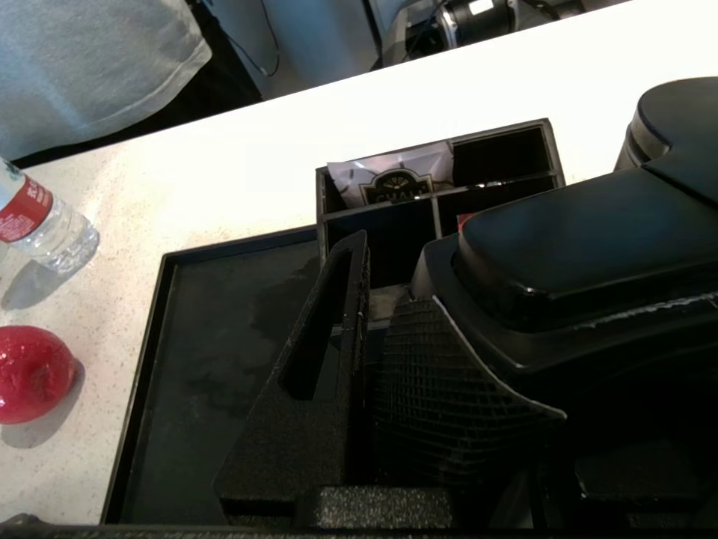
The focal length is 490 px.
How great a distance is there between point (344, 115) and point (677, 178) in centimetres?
48.2

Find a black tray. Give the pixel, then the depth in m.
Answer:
[210,359], 0.418 m

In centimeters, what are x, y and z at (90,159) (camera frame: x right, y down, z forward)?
(-34.1, -14.0, 63.7)

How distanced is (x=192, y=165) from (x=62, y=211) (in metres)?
0.139

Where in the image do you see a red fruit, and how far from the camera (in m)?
(14,372), 0.392 m

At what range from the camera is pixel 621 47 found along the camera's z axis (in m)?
0.455

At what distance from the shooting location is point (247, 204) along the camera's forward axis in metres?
0.505

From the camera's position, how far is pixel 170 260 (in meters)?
0.483

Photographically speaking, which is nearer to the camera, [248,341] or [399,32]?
[248,341]

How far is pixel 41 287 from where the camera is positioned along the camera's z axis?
1.752ft

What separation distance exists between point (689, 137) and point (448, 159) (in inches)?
10.31

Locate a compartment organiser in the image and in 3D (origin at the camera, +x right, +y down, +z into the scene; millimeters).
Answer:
[442,202], at (58, -47, 338)

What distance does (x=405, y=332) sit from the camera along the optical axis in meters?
0.081

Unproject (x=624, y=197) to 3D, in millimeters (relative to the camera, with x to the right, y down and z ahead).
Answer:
(43, -12, 76)

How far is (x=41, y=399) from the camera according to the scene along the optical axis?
410 mm

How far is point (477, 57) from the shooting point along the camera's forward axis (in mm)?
505

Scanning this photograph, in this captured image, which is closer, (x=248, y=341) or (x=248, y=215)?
(x=248, y=341)

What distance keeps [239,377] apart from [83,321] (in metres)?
0.197

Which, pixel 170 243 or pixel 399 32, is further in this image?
pixel 399 32

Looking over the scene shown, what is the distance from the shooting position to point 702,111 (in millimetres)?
95
